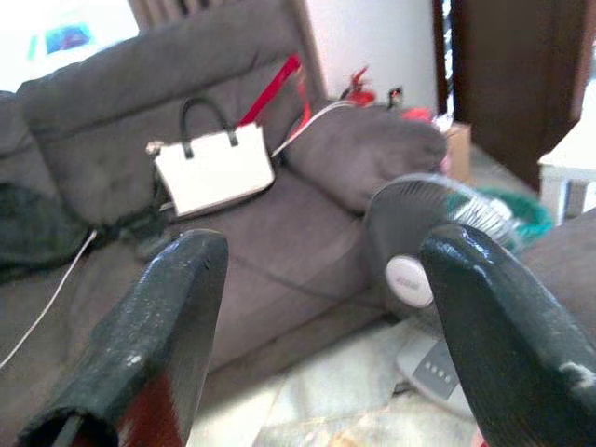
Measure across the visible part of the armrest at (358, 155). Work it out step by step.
True size ≈ 29.8 cm
Opposite edges: (312, 182), (416, 122)
Size in the image = √((416 - 312)² + (182 - 122)²) = 120 px
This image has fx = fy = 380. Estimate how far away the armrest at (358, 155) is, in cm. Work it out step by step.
Depth = focal length × true size / size in the image = 380 × 29.8 / 120 = 94.4 cm
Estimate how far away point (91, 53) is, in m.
1.122
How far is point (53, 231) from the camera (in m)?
1.016
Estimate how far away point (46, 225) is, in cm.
101.2
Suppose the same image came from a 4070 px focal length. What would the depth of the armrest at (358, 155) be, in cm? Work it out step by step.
Depth = focal length × true size / size in the image = 4070 × 29.8 / 120 = 1010.7 cm
